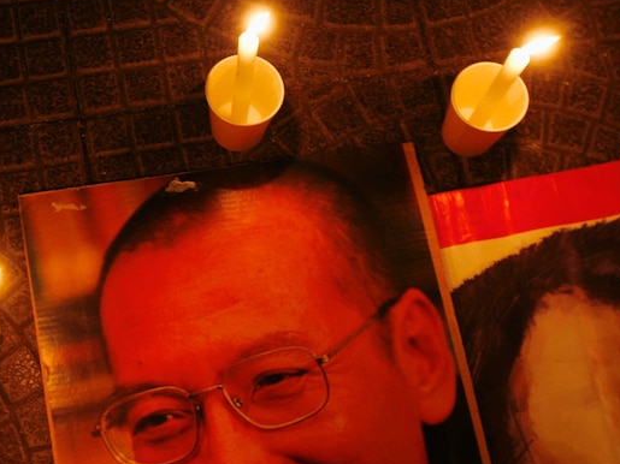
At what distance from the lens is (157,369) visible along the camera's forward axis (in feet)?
2.46

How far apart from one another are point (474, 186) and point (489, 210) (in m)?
0.04

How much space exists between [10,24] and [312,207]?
0.45 m

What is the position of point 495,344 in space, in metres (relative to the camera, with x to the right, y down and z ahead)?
(0.22, 0.14, 0.83)

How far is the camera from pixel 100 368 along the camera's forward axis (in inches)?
29.4

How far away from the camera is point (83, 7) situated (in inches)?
33.5

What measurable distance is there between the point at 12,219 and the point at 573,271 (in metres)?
0.69

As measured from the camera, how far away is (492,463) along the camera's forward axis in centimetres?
80

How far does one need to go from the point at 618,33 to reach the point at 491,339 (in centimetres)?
45

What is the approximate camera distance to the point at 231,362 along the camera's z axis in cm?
76

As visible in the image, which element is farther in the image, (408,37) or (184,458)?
(408,37)

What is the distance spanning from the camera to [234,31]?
0.88 meters

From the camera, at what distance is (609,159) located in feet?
3.00

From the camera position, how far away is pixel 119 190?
0.80m

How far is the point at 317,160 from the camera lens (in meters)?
0.85

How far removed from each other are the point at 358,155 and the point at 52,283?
16.0 inches

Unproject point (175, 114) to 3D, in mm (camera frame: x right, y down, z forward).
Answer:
(-171, -148, 842)

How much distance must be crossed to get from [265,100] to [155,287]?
0.88 ft

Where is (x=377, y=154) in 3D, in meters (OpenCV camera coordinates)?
(0.08, -0.10, 0.86)

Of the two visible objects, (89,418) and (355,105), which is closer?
(89,418)

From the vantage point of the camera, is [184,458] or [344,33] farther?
[344,33]
